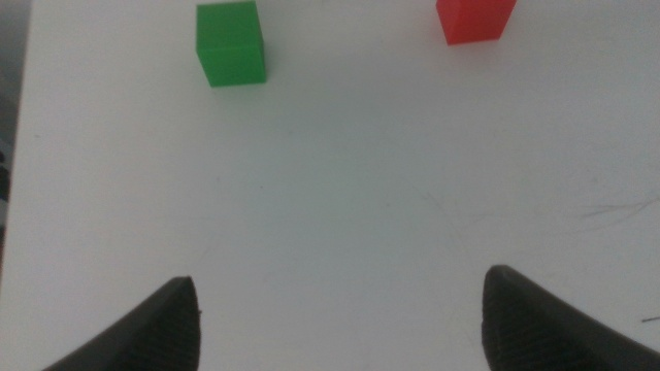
Question: Suppose the green cube located at (x=231, y=41) is centered in the frame; which way should the camera turn to center the red cube located at (x=474, y=19) instead, left or right?
Answer: right

Question: Counting objects from the left edge of the photo, would the red cube located at (x=474, y=19) be counted before the green cube located at (x=231, y=41)?
Answer: no

